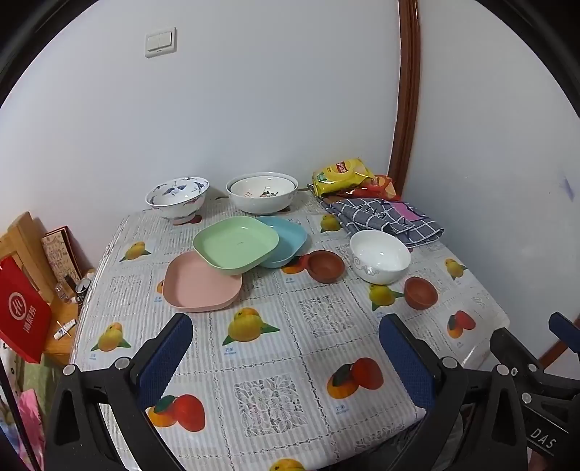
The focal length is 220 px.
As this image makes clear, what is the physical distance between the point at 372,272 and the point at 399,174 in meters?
0.60

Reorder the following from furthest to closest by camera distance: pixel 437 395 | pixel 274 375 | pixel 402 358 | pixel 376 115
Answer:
pixel 376 115 → pixel 274 375 → pixel 402 358 → pixel 437 395

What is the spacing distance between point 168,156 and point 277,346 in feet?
1.93

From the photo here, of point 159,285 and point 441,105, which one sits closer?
point 159,285

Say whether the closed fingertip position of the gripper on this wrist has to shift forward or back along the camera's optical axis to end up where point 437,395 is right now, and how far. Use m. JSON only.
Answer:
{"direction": "back", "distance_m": 0.078}

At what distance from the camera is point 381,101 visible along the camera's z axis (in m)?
0.60

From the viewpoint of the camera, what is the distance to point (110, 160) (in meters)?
0.48

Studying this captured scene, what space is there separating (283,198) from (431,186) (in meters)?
0.54

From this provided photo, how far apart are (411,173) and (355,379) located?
762 mm

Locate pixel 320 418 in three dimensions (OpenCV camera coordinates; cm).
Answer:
(4.2, 20.5, 21.7)

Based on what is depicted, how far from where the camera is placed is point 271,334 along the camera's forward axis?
1.034 feet

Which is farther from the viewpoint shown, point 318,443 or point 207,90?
point 207,90

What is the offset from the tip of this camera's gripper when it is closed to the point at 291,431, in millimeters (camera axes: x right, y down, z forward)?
(6, 180, 73)

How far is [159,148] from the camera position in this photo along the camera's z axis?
52.3 centimetres

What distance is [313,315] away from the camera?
1.125 ft

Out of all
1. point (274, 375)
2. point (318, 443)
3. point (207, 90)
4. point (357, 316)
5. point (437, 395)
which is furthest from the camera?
point (207, 90)

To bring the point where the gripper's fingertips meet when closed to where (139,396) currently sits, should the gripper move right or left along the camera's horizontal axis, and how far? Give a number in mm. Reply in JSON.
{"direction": "left", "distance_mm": 52}

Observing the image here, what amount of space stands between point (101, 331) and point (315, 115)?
77.8cm

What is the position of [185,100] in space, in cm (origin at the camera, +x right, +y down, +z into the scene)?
(-28.2, -42.1, 46.7)

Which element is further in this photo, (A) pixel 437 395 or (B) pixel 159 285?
(B) pixel 159 285

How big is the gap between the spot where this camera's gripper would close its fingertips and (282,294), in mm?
249

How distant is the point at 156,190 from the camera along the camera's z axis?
21.30 inches

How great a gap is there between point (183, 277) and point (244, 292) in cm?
12.3

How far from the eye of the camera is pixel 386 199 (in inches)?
24.13

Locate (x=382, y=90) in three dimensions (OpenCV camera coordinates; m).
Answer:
(0.336, -0.570, 0.575)

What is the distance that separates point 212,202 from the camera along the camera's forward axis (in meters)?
0.64

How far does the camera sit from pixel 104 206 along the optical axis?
0.55 meters
